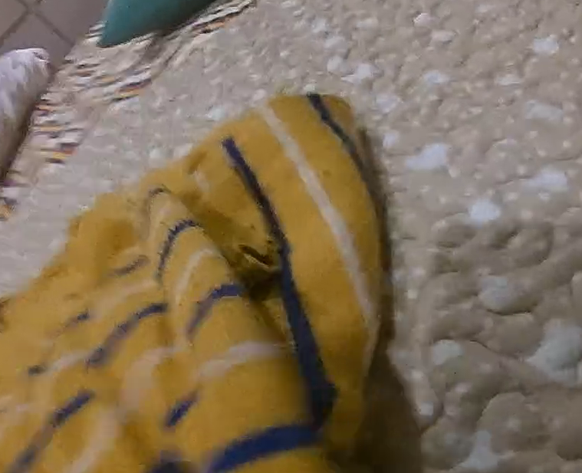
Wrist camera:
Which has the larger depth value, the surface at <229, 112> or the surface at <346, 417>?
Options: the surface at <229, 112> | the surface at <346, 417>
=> the surface at <229, 112>
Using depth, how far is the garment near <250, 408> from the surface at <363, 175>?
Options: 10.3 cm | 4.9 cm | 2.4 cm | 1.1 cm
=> 10.3 cm
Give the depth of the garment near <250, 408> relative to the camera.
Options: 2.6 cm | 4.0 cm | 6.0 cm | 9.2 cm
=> 9.2 cm
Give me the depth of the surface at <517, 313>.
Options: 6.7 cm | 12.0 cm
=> 12.0 cm
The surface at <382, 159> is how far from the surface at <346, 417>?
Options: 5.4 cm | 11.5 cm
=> 11.5 cm
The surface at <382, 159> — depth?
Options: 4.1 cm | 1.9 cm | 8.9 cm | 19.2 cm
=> 19.2 cm
